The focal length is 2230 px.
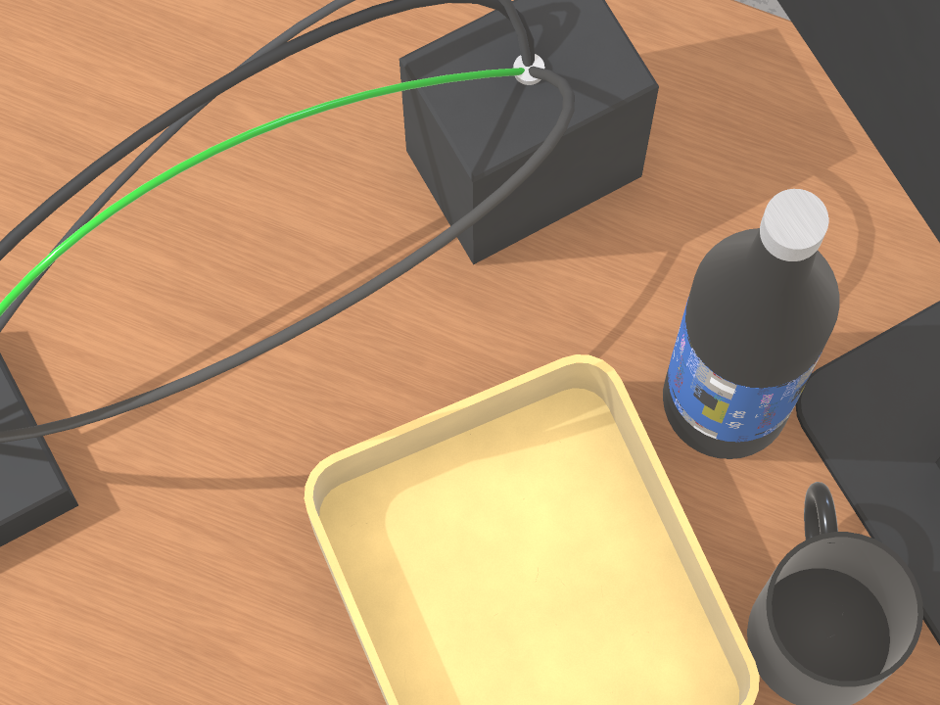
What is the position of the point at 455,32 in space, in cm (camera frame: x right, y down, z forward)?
(-0.8, -17.8, 124.0)

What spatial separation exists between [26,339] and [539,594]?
1.123 ft

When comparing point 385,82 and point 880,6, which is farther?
point 385,82

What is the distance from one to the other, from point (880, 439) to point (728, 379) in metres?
0.18

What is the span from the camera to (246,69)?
116.0cm

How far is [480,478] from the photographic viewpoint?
1.30 m

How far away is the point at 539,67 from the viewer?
4.030ft

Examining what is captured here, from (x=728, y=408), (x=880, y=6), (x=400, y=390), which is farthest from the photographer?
(x=400, y=390)

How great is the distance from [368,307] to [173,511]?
0.17 meters

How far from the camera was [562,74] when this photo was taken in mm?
1232

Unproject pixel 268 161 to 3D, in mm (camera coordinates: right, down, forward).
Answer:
(-123, -117, 1367)

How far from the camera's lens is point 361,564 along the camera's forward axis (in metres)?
1.29

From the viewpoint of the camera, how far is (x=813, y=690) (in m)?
1.21

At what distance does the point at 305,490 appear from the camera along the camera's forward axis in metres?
1.25

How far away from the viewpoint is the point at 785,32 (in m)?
1.39

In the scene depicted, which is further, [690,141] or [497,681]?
[690,141]

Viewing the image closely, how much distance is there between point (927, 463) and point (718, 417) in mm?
148

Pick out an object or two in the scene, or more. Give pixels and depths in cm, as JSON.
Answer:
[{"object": "mug", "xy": [833, 613], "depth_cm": 128.0}]
